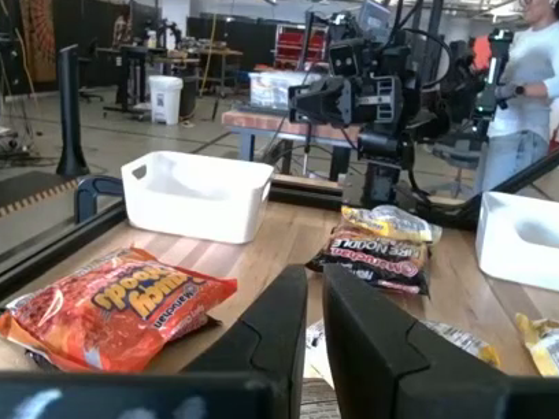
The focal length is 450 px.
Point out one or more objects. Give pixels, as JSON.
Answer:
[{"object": "person", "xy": [529, 69]}]

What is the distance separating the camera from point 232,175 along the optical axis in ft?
2.135

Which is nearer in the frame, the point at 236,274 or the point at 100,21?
the point at 236,274

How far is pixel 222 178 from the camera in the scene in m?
0.655

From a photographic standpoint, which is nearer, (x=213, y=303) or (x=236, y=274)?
(x=213, y=303)

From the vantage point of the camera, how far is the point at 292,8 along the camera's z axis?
14.540 ft

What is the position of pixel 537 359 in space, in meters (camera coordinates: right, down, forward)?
(0.232, 0.135, 0.396)

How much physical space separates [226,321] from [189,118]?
16.999 ft

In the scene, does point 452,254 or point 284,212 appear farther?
point 284,212

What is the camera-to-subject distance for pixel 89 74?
16.916ft

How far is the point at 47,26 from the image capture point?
4392 millimetres

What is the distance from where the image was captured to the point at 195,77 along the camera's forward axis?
498.5cm

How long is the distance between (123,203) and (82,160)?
3.278m

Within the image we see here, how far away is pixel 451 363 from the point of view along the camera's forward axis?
0.199 feet

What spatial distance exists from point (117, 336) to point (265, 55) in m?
4.685

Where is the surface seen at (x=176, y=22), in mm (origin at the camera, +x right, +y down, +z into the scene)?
(-1131, -2045, 4834)

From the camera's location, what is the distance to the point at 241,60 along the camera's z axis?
4.759 meters
